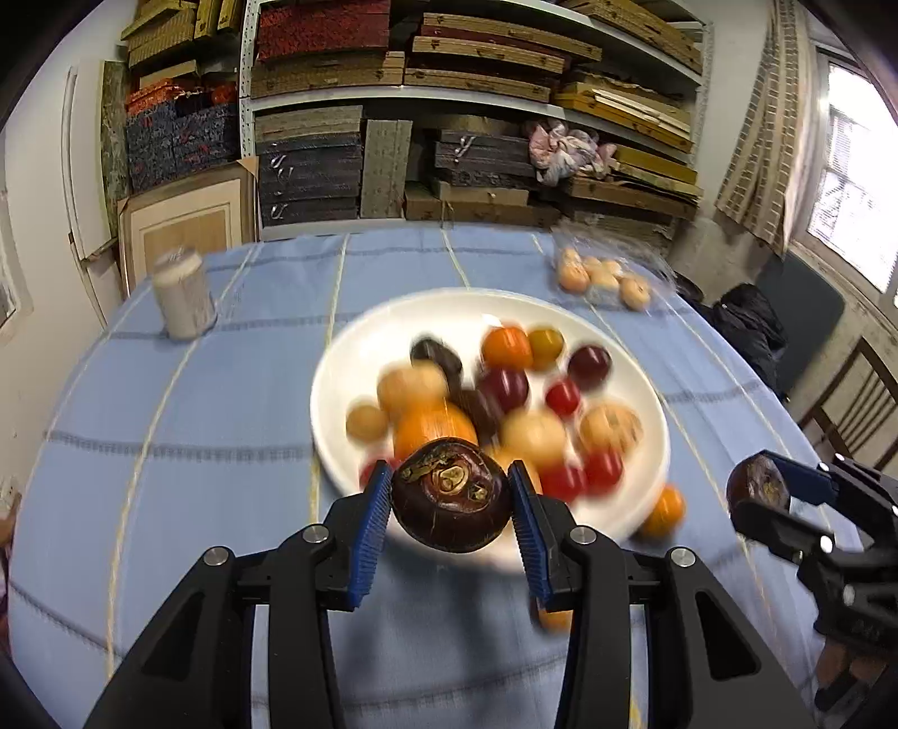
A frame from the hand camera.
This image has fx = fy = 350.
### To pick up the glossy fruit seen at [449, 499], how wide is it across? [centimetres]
3.7

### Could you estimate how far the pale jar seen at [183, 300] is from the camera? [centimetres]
26.3

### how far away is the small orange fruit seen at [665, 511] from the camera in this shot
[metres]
0.170

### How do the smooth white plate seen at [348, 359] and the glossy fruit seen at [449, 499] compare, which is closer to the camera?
glossy fruit

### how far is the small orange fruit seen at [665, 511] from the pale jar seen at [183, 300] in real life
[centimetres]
44.1

